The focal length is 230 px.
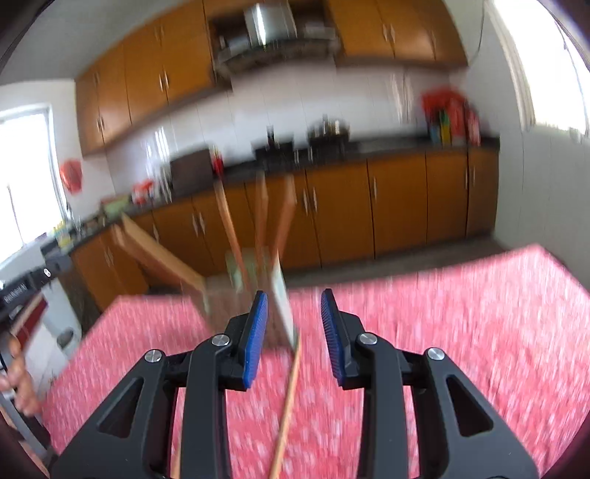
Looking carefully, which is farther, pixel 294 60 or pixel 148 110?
pixel 294 60

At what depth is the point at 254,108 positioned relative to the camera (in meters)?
1.664

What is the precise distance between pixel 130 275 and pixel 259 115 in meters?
1.740

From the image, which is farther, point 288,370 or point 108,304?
point 108,304

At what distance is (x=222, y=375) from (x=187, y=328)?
42.1cm

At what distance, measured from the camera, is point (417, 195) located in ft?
4.406

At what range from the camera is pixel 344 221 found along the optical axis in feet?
4.760

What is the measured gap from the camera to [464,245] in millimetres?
1473

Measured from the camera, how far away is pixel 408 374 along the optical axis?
0.063 meters

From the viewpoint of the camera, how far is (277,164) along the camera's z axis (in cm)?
147.1

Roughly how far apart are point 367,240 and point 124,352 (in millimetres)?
1466

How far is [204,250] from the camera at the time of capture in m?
1.571

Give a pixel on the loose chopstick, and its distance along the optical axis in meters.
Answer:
(290,391), 0.258 meters

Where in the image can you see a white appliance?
[55,332]

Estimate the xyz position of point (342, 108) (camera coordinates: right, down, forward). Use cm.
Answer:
(39.9, -109.2, 163.8)

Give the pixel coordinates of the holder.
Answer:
[240,310]

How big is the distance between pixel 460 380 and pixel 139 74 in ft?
7.326

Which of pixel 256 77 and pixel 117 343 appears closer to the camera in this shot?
pixel 117 343

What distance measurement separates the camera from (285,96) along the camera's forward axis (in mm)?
1615

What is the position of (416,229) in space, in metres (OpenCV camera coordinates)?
(0.858, -0.072, 1.449)
